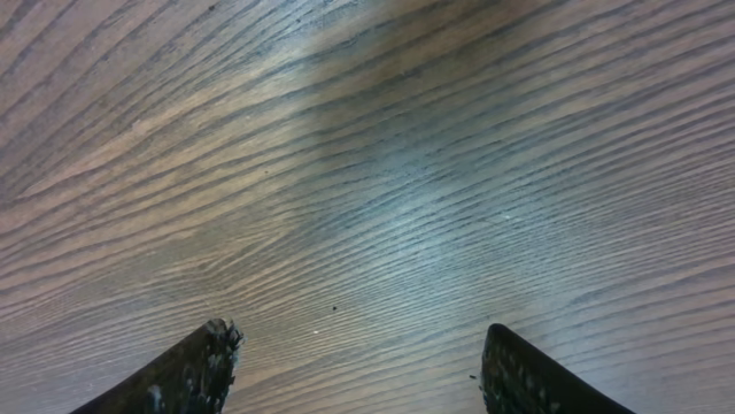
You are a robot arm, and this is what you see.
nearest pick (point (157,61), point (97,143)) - Point (157,61).
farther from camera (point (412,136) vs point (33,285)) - Point (33,285).
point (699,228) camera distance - 155 millimeters.
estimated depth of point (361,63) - 133 millimeters.
